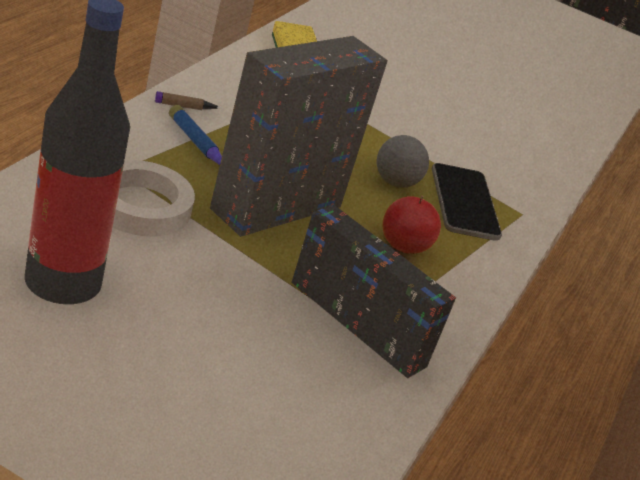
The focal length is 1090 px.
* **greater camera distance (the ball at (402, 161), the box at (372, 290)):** the ball
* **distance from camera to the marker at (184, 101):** 141.8 cm
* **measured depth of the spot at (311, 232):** 113.8 cm
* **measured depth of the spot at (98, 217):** 101.4 cm
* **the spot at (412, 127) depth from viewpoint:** 154.7 cm
